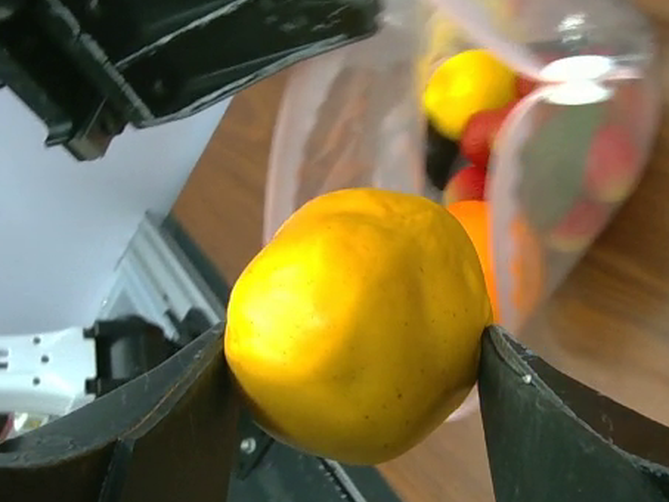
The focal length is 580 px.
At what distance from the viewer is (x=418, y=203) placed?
142 mm

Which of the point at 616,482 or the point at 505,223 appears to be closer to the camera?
the point at 616,482

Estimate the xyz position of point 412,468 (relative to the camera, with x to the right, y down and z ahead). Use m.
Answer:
(0.060, 0.167, 0.439)

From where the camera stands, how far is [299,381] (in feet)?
0.36

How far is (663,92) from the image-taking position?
380 millimetres

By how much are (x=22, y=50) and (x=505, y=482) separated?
171mm

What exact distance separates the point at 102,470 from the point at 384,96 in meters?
0.19

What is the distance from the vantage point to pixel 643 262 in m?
0.36

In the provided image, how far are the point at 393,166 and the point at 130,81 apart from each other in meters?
0.12

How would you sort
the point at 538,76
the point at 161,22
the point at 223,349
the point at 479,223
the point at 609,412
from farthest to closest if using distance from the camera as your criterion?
the point at 479,223
the point at 161,22
the point at 538,76
the point at 223,349
the point at 609,412

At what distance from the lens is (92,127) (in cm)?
18.5

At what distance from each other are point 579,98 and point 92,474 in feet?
0.48

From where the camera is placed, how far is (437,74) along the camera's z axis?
405 millimetres

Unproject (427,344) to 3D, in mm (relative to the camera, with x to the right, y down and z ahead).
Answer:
(19, 20, 120)

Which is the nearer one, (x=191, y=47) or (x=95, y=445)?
(x=95, y=445)

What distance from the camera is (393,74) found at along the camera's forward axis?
0.23 metres

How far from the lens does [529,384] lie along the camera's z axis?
9.9 centimetres

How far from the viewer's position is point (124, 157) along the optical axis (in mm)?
727

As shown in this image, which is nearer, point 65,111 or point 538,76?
point 538,76

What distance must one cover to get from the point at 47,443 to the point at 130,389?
25mm

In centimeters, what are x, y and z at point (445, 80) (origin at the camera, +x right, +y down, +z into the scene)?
(7.6, -11.7, 39.8)

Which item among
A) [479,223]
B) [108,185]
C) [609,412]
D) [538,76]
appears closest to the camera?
[609,412]

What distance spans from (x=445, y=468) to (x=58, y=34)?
37.1 cm
